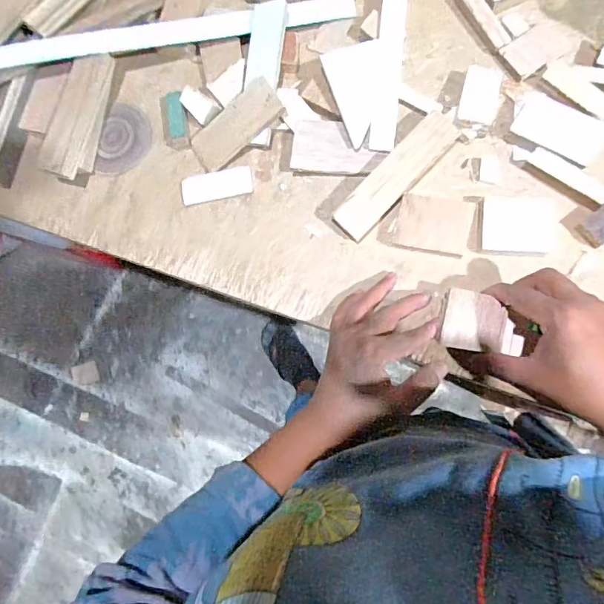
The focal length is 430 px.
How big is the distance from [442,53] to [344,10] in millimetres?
115

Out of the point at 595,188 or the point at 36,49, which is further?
the point at 36,49

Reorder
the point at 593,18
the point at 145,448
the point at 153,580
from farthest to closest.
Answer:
the point at 145,448, the point at 593,18, the point at 153,580

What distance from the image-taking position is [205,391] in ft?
3.946

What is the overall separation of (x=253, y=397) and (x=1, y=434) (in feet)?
2.424

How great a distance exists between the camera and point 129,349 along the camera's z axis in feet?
4.066

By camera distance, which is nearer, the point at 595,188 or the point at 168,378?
the point at 595,188

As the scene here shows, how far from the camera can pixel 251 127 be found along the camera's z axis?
0.441m

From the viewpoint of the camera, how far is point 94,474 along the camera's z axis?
1.196 metres

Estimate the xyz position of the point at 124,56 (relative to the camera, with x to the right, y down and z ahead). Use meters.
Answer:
(-0.199, -0.276, 0.479)

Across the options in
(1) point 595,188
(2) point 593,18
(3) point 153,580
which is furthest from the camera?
(2) point 593,18

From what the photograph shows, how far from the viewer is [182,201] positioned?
45.9 centimetres

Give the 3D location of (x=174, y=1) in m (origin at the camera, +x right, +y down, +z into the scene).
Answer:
(-0.142, -0.334, 0.475)

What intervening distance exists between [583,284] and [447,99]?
224mm

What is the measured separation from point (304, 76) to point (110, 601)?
49.5 cm

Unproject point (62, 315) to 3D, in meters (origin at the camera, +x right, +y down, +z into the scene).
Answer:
(-0.709, 0.041, 1.266)

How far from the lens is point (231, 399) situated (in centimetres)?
119.4

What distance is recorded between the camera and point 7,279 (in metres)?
1.264

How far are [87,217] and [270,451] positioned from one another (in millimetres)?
323

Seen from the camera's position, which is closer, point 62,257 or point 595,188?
point 595,188

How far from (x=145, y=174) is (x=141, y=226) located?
58 mm

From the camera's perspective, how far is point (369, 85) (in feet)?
1.403

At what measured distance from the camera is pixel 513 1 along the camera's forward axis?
1.415 ft
